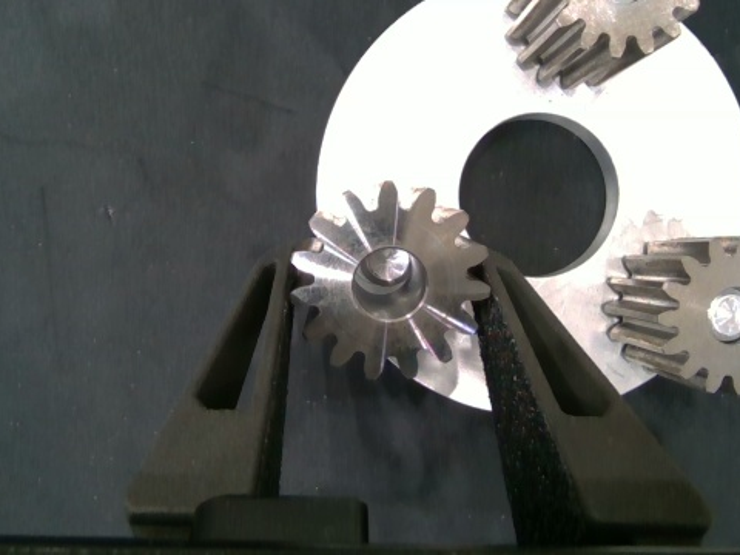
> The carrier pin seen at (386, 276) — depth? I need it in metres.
0.12 m.
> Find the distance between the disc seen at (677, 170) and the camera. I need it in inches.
6 in.
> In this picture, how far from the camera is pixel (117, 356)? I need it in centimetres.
16 cm.
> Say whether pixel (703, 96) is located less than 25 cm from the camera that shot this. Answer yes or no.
Yes.
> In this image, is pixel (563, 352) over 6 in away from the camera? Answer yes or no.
No.
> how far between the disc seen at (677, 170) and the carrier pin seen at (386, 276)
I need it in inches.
4 in.
